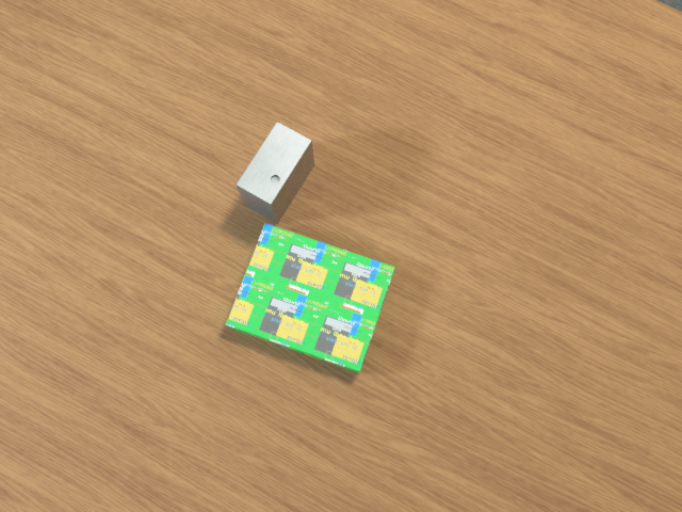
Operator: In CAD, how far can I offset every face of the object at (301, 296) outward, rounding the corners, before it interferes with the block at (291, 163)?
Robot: 0.9 centimeters
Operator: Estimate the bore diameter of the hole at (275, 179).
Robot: 0.9 centimeters
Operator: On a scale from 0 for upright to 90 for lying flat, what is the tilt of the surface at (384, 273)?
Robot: 90 deg
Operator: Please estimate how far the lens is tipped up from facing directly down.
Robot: 13 deg
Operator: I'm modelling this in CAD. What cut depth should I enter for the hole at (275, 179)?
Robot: 0.4 centimeters
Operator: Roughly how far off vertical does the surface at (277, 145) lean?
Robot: 90 deg
